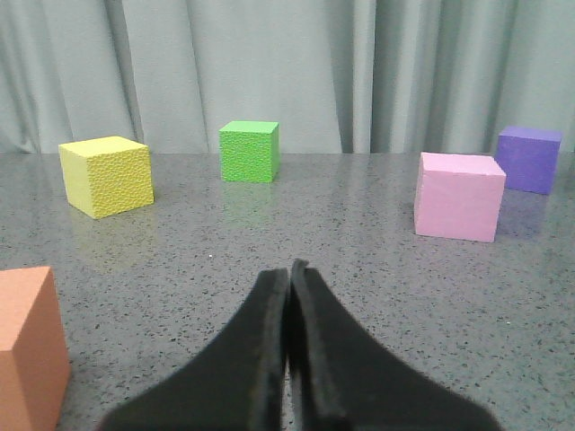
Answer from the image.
Question: How far does the camera sit from the yellow cube at <107, 175>? Round it.
Answer: 0.40 m

Question: What distance is the spot at <119, 120> from the camera at? Round it.
Answer: 0.62 m

Question: Say which is nearer to the lens: the spot at <290, 315> or the spot at <158, 39>.
Answer: The spot at <290, 315>

Question: Estimate the camera's range to the spot at <249, 298>. Round it.
Answer: 0.10 m

Question: Estimate depth: the spot at <75, 59>. Round it.
Answer: 0.58 m

Question: How do the spot at <210, 28> and the spot at <128, 185> compare, which is closer to the camera?
Answer: The spot at <128, 185>

